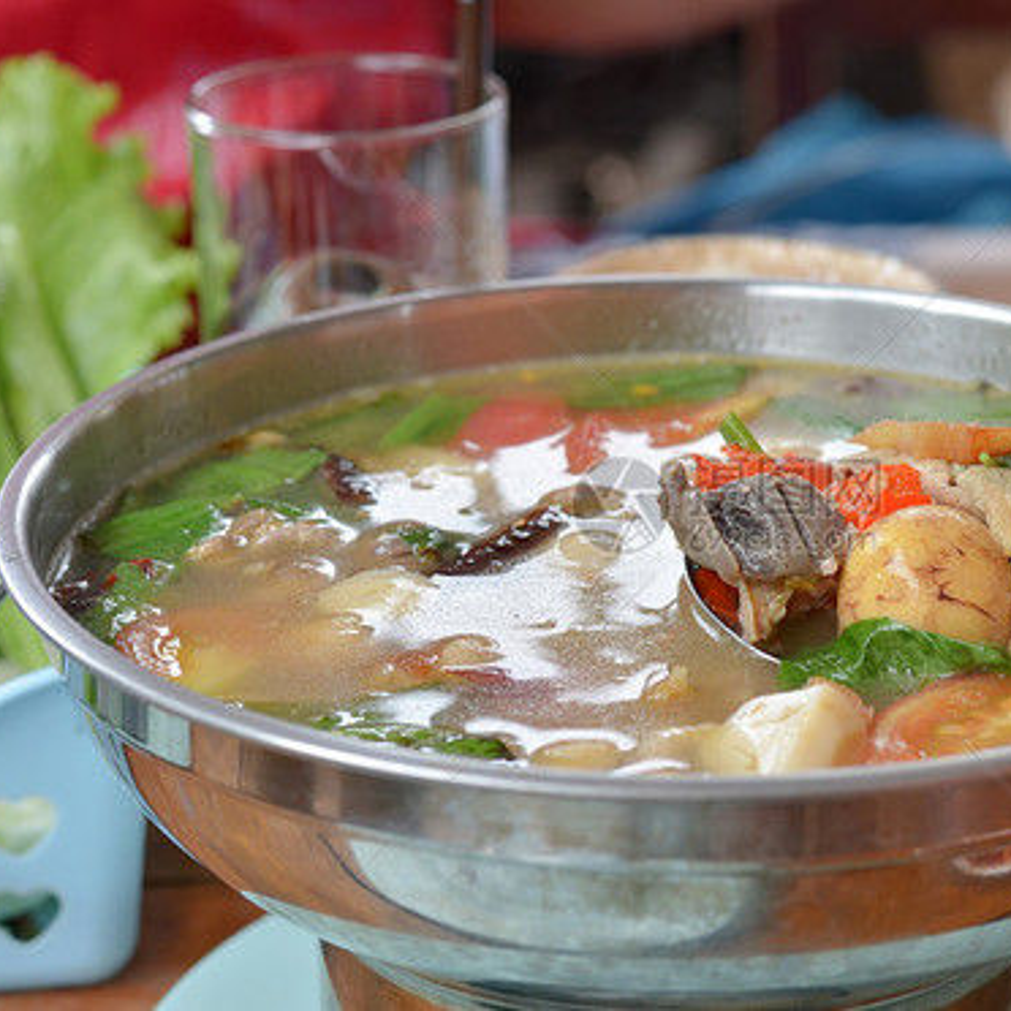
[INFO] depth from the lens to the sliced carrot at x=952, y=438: 49.6 centimeters
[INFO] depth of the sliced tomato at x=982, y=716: 43.4 centimeters
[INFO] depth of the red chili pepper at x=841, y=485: 48.9 centimeters
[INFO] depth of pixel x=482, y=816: 37.7 centimeters
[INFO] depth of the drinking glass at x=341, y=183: 67.5 centimeters
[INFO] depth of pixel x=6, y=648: 60.8 centimeters
